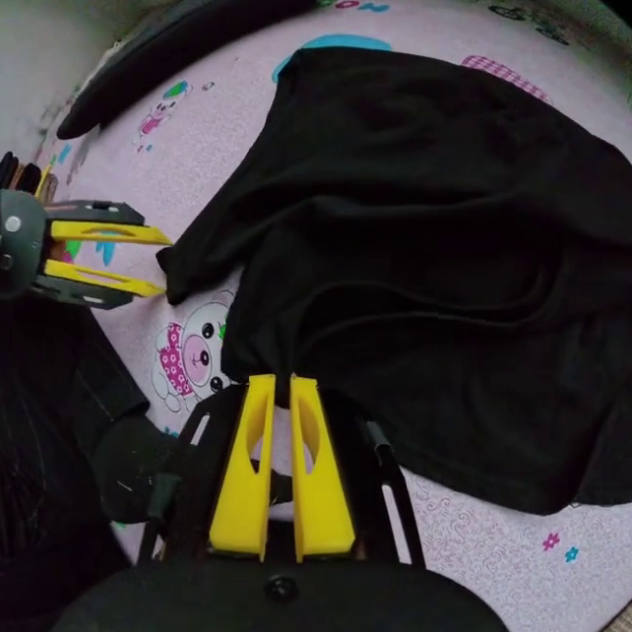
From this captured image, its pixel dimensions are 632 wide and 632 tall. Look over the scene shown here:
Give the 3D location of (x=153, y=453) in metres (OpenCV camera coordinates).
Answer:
(-0.123, 0.100, 0.165)

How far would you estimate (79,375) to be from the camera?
0.19 meters

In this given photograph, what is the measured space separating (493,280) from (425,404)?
83 millimetres

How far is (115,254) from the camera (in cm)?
27.8

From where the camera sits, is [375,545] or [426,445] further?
[426,445]

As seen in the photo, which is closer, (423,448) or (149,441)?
(423,448)

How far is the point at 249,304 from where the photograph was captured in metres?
0.18

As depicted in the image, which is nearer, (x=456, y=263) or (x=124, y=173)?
(x=456, y=263)

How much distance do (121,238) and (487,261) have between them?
0.26 metres

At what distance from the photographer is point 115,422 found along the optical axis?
0.18m

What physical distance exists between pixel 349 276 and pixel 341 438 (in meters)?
0.11

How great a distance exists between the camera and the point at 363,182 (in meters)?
0.17

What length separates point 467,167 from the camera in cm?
15.4

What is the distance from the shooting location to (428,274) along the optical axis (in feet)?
0.52

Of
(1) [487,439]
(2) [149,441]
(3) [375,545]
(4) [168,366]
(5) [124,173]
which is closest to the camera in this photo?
(3) [375,545]

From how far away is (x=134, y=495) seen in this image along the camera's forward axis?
0.458 feet

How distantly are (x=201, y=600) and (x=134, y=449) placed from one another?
7.40 inches

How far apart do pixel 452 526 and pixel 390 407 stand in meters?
0.09

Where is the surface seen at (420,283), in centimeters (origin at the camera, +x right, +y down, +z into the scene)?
(6.1, -2.1, 15.8)

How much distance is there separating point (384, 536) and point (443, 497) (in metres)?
0.12

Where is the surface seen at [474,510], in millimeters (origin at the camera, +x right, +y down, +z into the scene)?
(103, 111, 125)

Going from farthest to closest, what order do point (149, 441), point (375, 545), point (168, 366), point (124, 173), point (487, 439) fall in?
point (124, 173), point (168, 366), point (149, 441), point (487, 439), point (375, 545)

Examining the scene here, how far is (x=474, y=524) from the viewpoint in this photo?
122 millimetres
